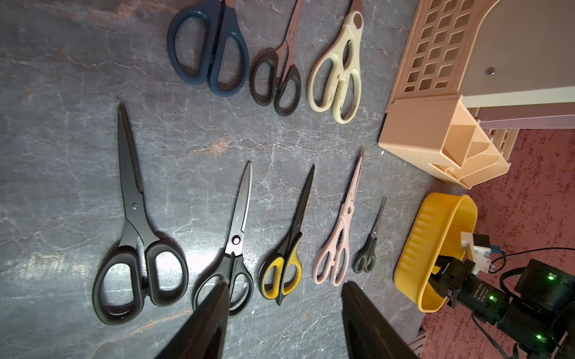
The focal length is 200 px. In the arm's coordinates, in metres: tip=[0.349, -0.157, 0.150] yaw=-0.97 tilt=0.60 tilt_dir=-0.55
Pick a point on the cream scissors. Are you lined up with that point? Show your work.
Cream scissors: at (352, 29)
Going straight down, the gripper lands at: (214, 202)
Error right in the image ≈ 0.173 m
Error up in the image ≈ 0.178 m
Image right, in the arm's axes = (cos(yaw), sin(yaw)) = (cos(-0.97), sin(-0.97)) = (0.565, -0.825)
Image up, in the arm's axes = (-sin(yaw), cos(yaw)) = (0.825, 0.565)
Move = error right * image right + error up * image up = 0.173 * (0.565, -0.825) + 0.178 * (0.825, 0.565) = (0.245, -0.042) m
Goal = tip + move = (0.349, -0.157) + (0.245, -0.042) = (0.594, -0.199) m
Distance to move = sqrt(0.245^2 + (-0.042)^2) = 0.249 m
Lined up (within 0.02 m)? 0.249 >= 0.02, so no
